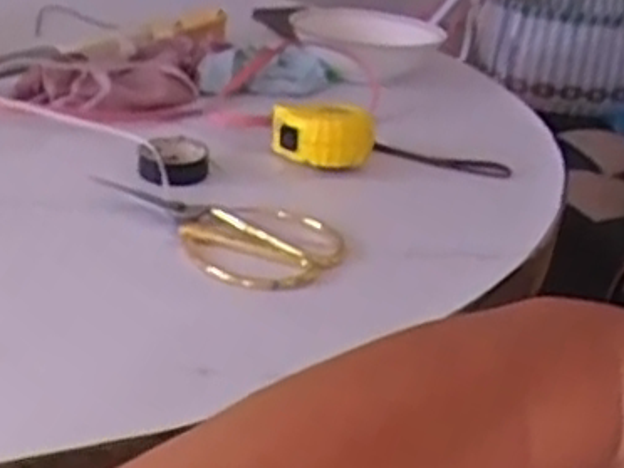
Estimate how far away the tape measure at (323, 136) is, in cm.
73.2
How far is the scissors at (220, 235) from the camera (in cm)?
63.0
